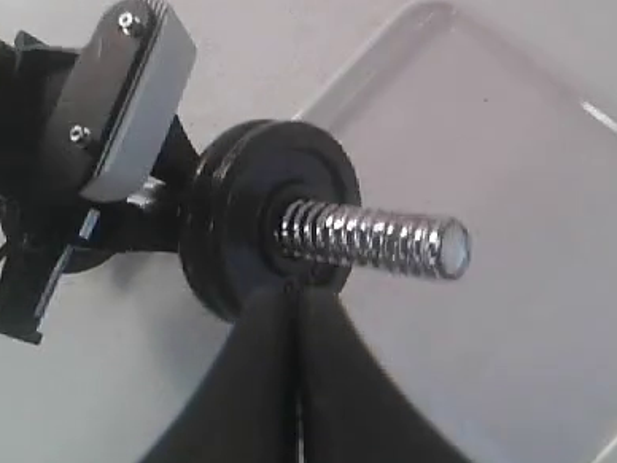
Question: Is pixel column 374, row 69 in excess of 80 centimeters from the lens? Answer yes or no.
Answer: No

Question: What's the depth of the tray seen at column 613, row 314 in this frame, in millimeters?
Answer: Roughly 419 millimeters from the viewpoint.

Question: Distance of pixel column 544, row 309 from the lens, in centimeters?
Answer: The camera is 42.6 centimeters from pixel column 544, row 309.

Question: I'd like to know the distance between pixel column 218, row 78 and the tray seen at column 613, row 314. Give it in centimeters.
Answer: About 28.0 centimeters, straight-line.

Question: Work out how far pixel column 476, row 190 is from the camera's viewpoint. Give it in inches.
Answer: Somewhere near 17.7 inches.

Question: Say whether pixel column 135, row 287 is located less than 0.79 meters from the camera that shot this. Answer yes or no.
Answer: Yes

